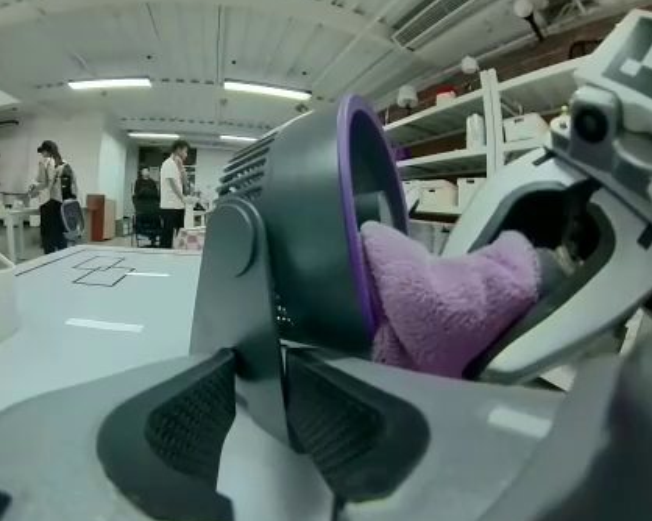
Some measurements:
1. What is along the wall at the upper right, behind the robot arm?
It is a set of white shelves with boxes and other items on them.
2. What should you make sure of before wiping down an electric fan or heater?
That it's switched off and unplugged.
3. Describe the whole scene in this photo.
A robot's dark gripper holds the stand of a dark grey appliance with a purple rim, while another robot arm presses a fluffy cloth against its front. They are working over a white table in a large room with a white ceiling and strip lights. People are in the background on the left, and white shelves stand on the right.
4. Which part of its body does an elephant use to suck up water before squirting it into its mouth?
Its trunk.
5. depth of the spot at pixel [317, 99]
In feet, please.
12
